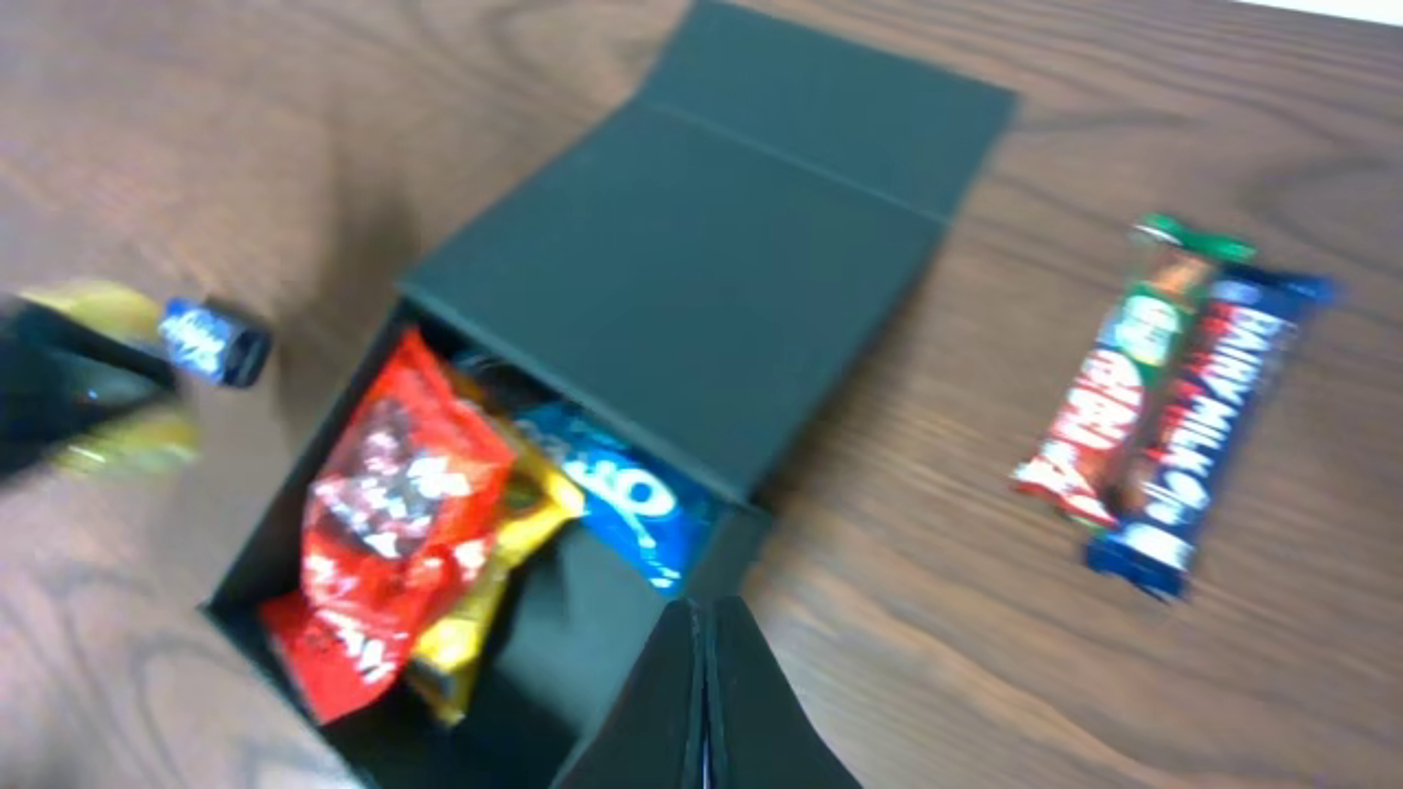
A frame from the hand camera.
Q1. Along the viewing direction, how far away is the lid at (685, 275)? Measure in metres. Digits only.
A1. 0.332

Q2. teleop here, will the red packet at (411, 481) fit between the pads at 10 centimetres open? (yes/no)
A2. Yes.

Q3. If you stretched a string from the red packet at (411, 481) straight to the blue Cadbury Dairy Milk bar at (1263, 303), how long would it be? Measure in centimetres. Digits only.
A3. 36.3

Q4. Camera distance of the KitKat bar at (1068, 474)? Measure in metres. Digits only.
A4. 0.290

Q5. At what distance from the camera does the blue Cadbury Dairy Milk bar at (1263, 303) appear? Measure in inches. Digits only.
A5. 11.2

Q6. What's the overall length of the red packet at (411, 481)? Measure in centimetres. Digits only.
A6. 13.9

